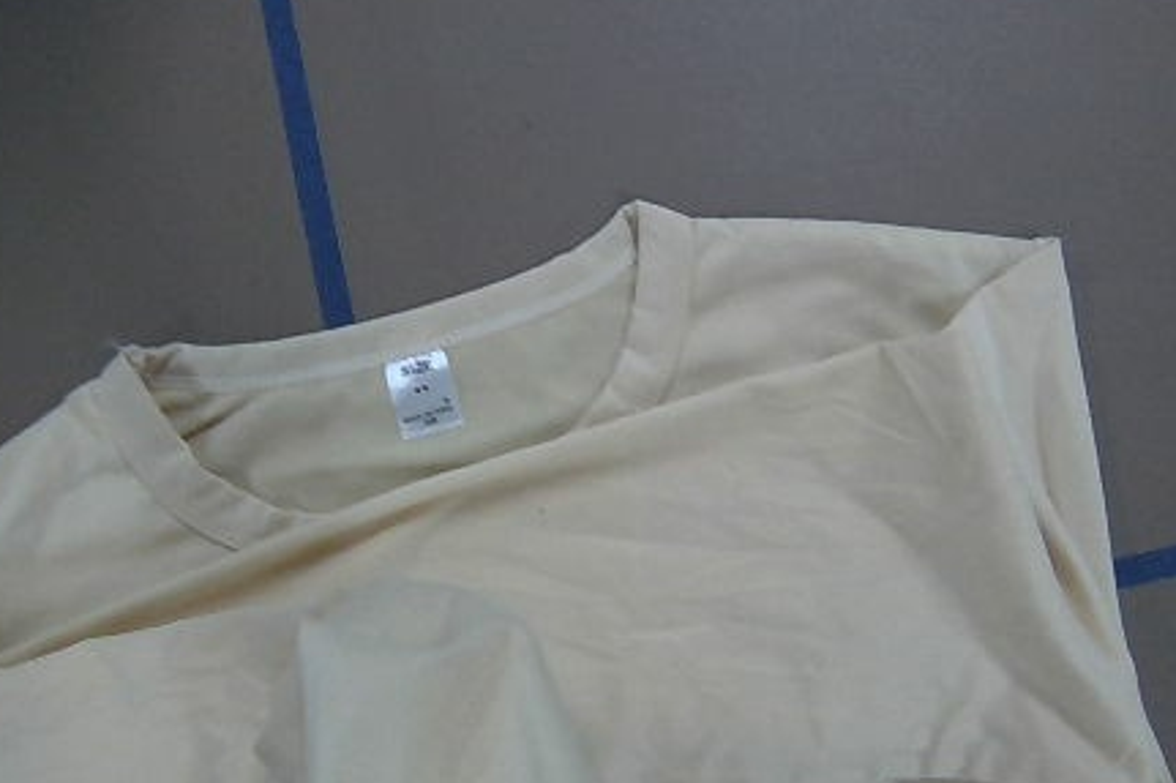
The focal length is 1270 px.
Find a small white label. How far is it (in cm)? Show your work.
Pixel: (424, 396)
Opposite edges: (412, 355), (434, 431)
Span in pixels = √((434 − 412)² + (431 − 355)²) = 79 px
True span ≈ 2.6 cm
Distance from the camera = focal length × true span / span in pixels = 1270 × 2.6 / 79 = 41.8 cm
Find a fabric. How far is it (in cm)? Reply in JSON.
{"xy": [770, 473], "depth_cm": 40.7}
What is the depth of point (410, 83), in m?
0.424
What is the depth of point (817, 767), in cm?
39.8
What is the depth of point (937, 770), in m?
0.398
